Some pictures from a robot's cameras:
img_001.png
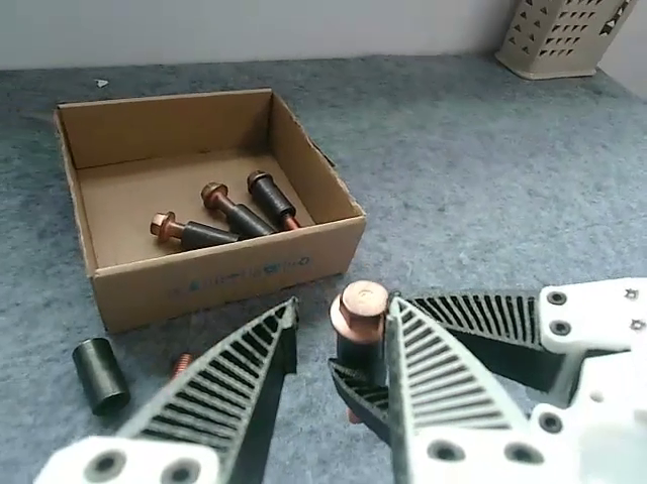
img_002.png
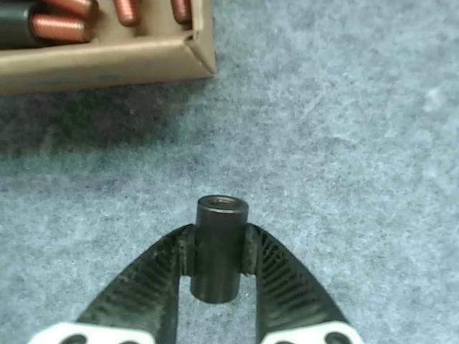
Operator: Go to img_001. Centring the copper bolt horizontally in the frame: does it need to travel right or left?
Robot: right
